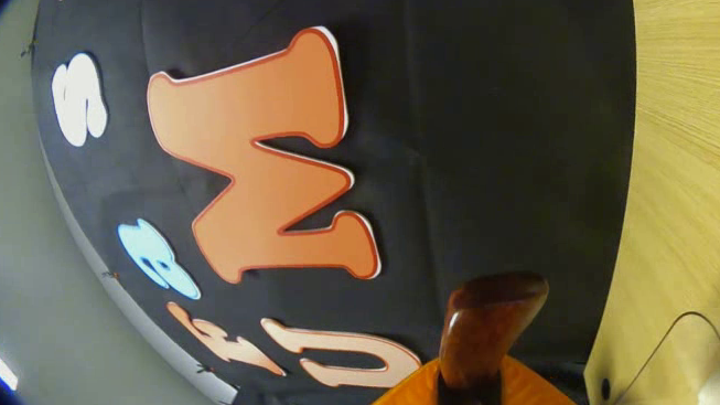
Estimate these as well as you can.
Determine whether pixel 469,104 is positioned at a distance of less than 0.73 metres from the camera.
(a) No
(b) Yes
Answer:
(b)
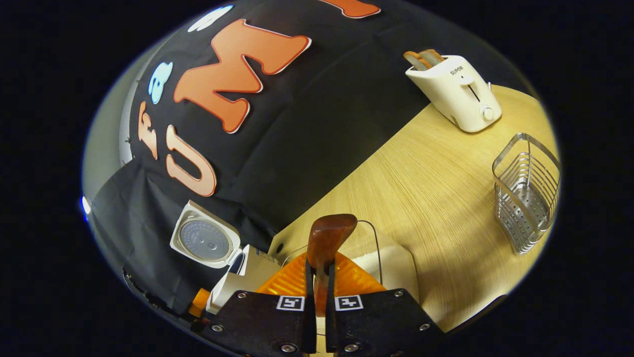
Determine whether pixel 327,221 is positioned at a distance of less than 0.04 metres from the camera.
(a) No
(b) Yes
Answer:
(a)
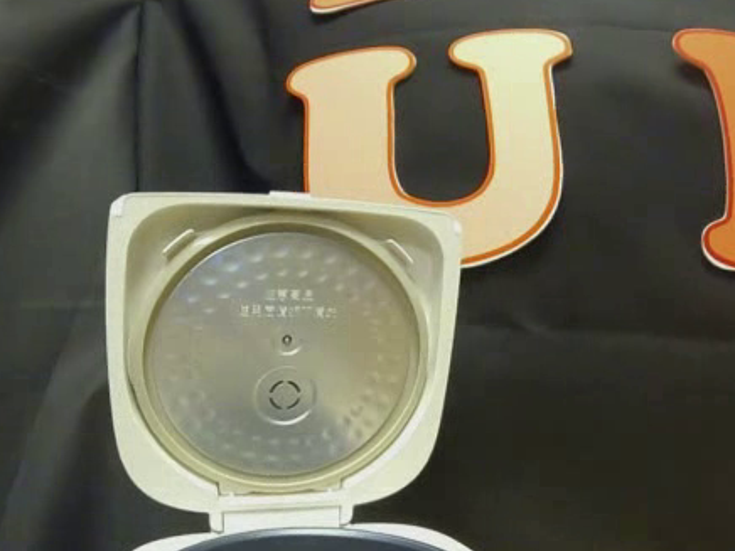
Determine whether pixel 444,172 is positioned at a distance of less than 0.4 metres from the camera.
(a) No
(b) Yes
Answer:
(a)
